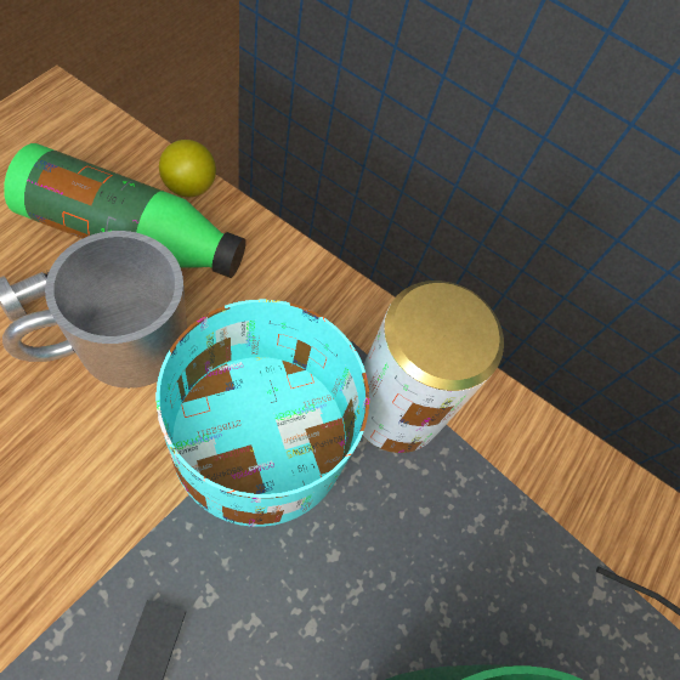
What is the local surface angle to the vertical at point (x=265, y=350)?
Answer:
0°
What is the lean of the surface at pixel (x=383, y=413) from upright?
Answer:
0°
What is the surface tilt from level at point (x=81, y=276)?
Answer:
88°
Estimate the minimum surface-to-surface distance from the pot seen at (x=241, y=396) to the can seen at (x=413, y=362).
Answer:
0.5 cm
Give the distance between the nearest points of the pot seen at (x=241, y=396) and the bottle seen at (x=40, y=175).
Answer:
5.5 cm
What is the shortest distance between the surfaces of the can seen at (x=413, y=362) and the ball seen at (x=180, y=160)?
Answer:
18.6 cm
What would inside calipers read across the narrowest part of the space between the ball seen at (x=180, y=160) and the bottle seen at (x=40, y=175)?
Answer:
1.5 cm
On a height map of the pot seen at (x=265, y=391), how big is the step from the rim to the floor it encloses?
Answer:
7.7 cm
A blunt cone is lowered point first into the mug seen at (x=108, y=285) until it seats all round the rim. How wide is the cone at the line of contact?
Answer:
6.8 cm
